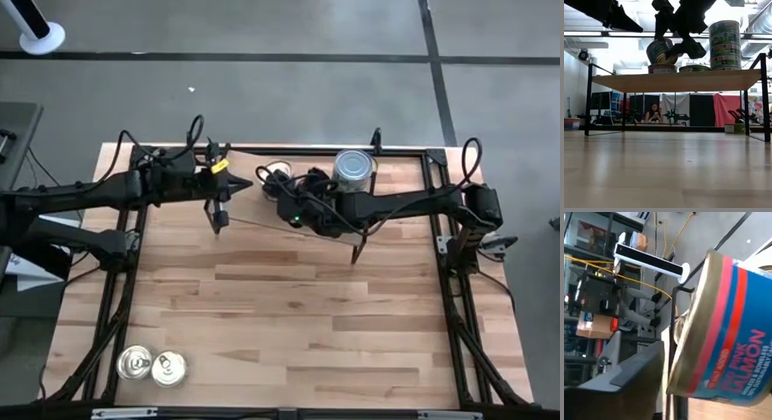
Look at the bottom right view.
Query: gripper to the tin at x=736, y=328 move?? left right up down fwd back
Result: 0.005 m to the right, 0.026 m up, 0.029 m back.
